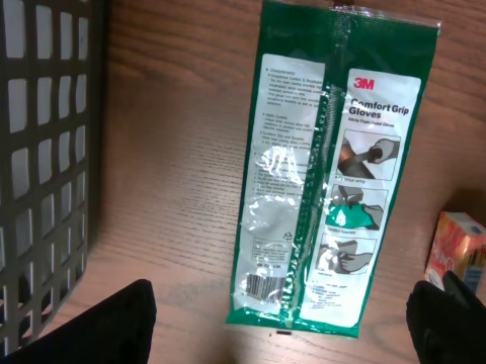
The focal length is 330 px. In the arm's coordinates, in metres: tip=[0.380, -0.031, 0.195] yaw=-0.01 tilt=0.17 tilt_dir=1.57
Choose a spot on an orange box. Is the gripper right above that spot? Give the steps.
Orange box: at (462, 247)
Spot straight below the gripper: (278, 156)
Error right in the picture ≈ 0.149 m
Error up in the picture ≈ -0.064 m
Picture right, in the arm's axes = (cos(yaw), sin(yaw)) = (cos(-0.01), sin(-0.01)) = (1.000, -0.010)
Picture up, in the arm's axes = (-sin(yaw), cos(yaw)) = (0.010, 1.000)
Move = error right * picture right + error up * picture up = 0.149 * (1.000, -0.010) + (-0.064) * (0.010, 1.000) = (0.148, -0.065) m
New position = tip + move = (0.380, -0.031) + (0.148, -0.065) = (0.528, -0.096) m
Distance to move = sqrt(0.148^2 + (-0.065)^2) = 0.162 m
Lined up (within 0.02 m)? 0.162 >= 0.02, so no
